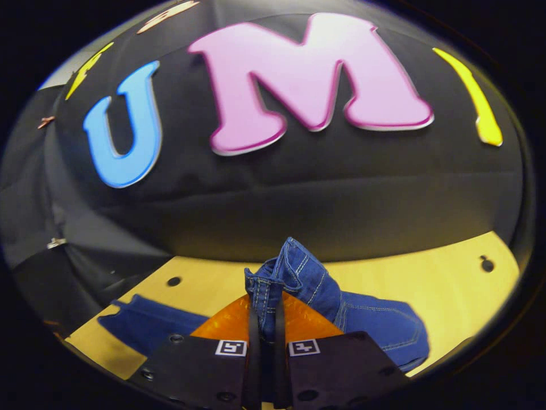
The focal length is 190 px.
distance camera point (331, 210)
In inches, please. 12.4
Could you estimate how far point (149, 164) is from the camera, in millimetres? 332
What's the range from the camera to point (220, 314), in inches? 3.3
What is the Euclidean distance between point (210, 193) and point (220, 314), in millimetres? 292
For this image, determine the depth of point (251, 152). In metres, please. 0.289
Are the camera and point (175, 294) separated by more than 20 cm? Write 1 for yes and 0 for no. 1
